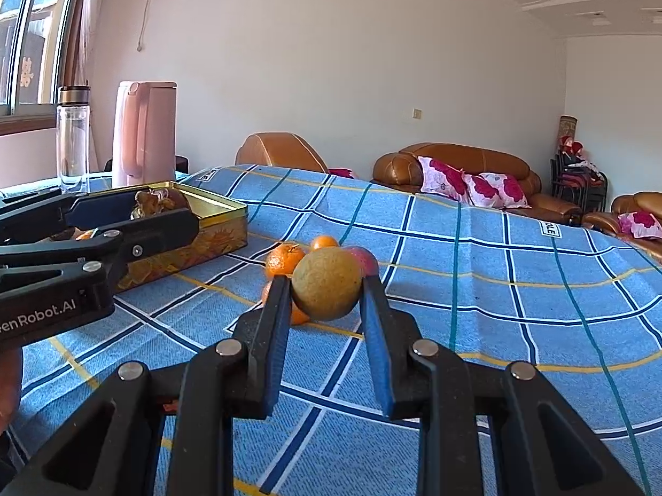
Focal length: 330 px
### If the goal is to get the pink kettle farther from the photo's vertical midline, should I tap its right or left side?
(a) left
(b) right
b

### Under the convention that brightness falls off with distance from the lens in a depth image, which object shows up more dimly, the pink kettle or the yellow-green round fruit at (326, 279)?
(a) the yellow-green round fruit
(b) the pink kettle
b

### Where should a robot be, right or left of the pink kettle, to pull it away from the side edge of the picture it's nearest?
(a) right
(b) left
a

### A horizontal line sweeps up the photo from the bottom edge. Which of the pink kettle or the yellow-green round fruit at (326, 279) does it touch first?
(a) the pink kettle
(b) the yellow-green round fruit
b

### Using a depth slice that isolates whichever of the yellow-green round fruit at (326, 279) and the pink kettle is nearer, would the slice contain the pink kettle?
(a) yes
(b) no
b

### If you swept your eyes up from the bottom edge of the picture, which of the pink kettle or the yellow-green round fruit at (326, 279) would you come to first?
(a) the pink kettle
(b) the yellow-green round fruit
b

